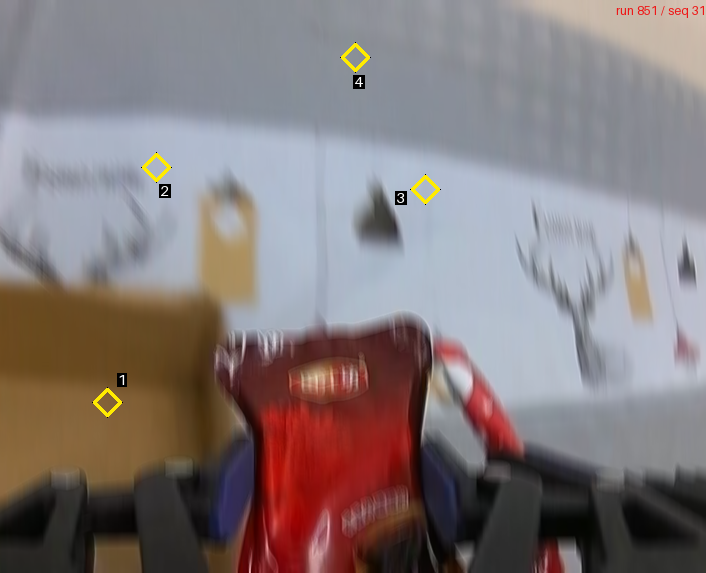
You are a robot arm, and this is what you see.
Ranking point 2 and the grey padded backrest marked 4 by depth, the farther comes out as the grey padded backrest marked 4.
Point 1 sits 15.8 inches from the camera.
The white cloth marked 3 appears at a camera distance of 24.0 inches.
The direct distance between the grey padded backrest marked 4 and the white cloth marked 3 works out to 7.2 inches.
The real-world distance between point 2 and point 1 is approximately 9.3 inches.
